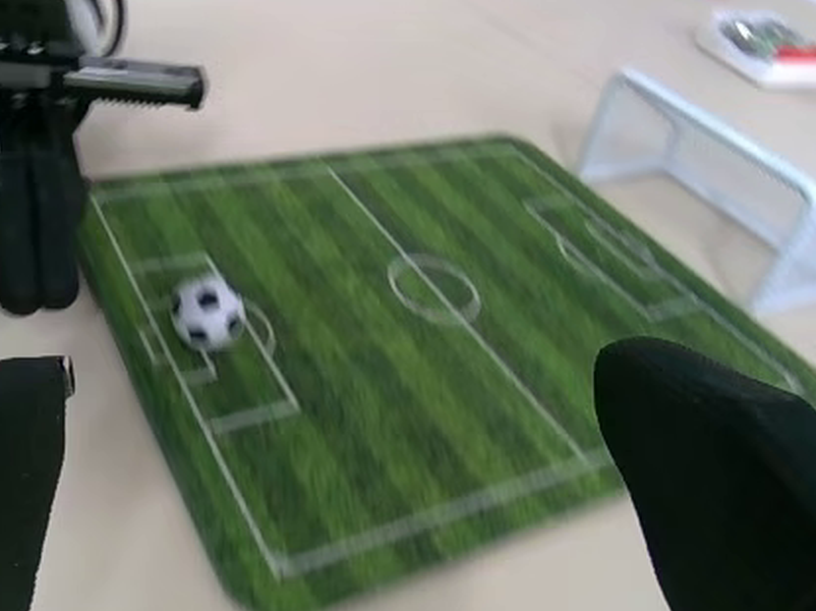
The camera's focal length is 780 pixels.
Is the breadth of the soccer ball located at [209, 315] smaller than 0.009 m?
No
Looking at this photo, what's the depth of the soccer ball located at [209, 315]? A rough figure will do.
Around 0.24 m
